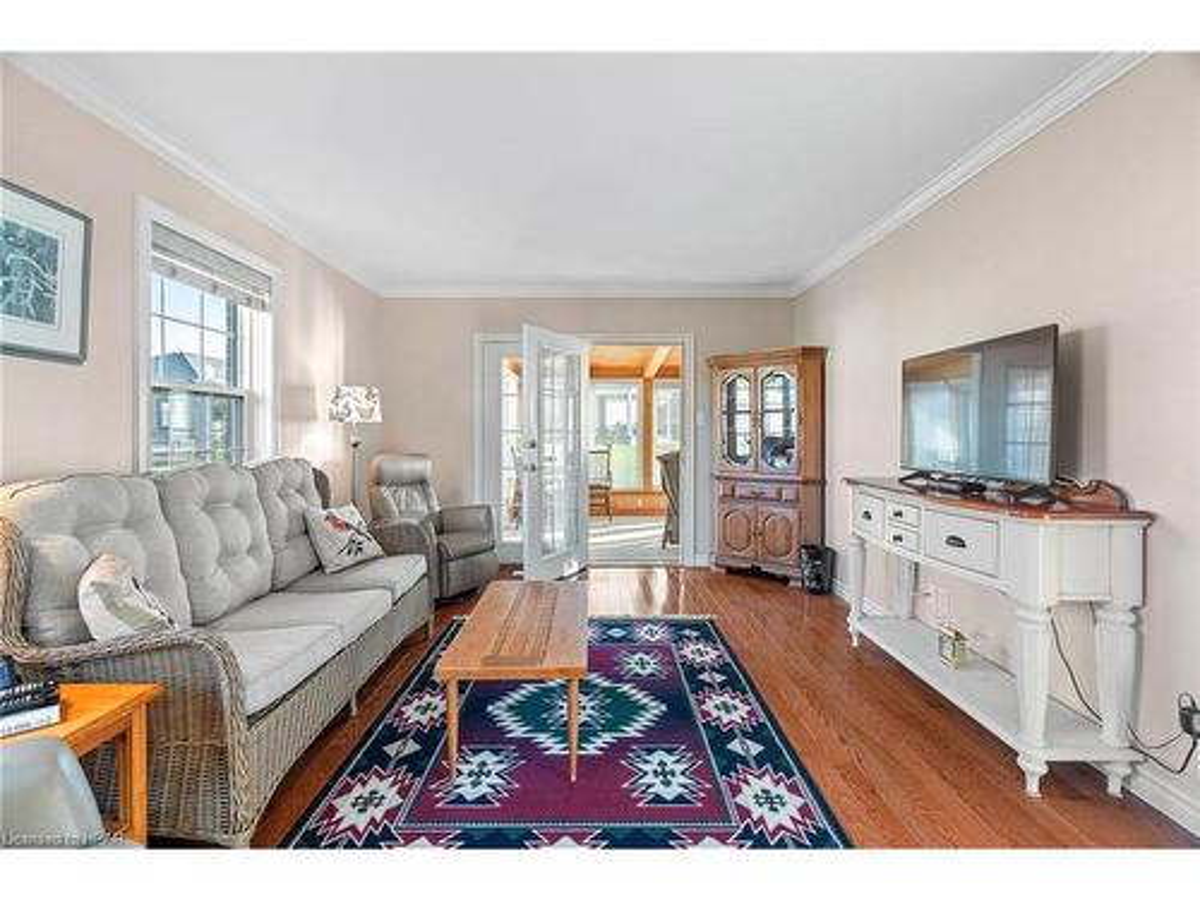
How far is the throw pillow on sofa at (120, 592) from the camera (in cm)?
173.2
